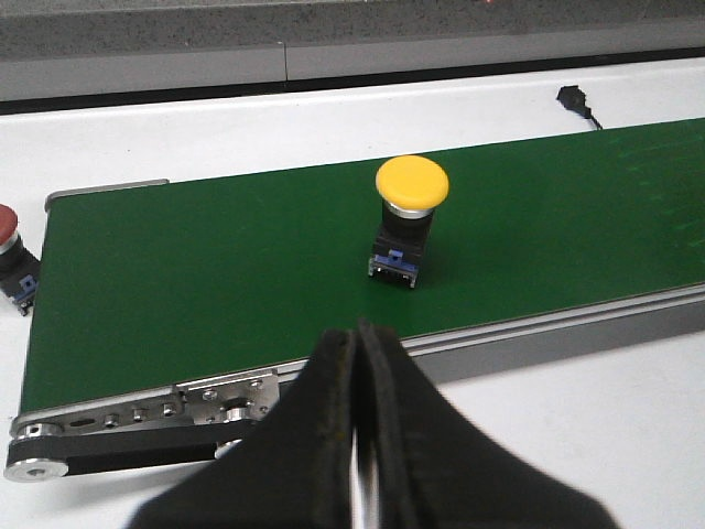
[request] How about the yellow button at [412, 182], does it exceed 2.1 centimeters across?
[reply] yes
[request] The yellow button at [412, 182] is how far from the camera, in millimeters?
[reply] 271 millimeters, roughly.
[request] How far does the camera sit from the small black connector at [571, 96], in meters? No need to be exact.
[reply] That's 0.55 meters.
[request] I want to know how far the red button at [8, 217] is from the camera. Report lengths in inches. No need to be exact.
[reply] Estimated at 13 inches.
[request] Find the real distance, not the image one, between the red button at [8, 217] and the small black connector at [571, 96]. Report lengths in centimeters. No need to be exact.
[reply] Roughly 50 centimeters in a straight line.
